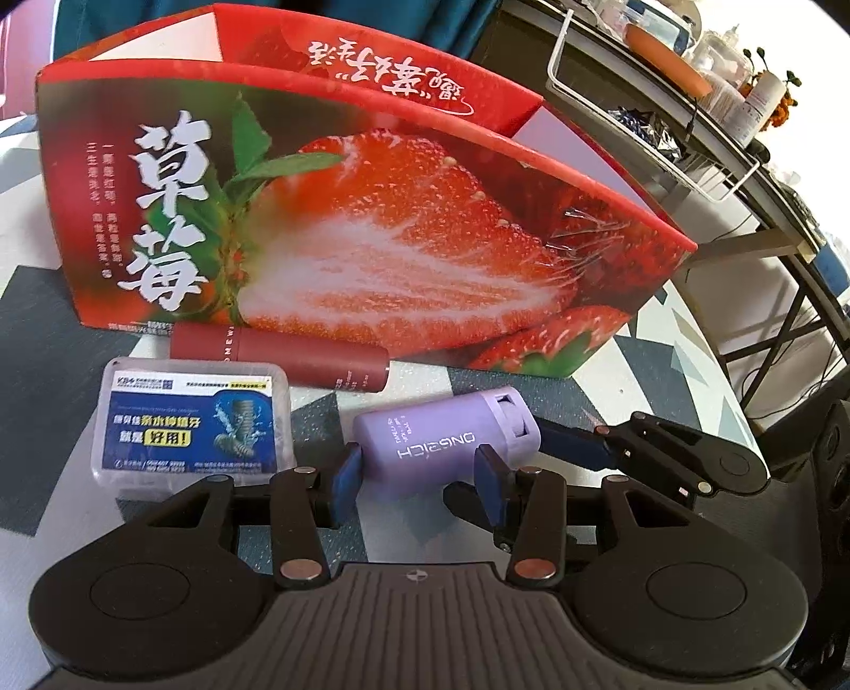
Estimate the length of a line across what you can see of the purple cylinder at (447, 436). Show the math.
Real size ≈ 3.8 cm
Opposite edges: (439, 398), (457, 480)
Size in the image = √((457 - 439)² + (480 - 398)²) = 84 px
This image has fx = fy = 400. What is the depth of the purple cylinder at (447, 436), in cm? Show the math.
Distance from the camera = focal length · real size / size in the image = 400 · 3.8 / 84 = 18.1 cm
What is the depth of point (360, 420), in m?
0.161
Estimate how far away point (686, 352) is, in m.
0.390
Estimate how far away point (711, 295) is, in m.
1.121
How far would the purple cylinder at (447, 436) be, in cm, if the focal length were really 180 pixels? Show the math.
Distance from the camera = focal length · real size / size in the image = 180 · 3.8 / 84 = 8.1 cm
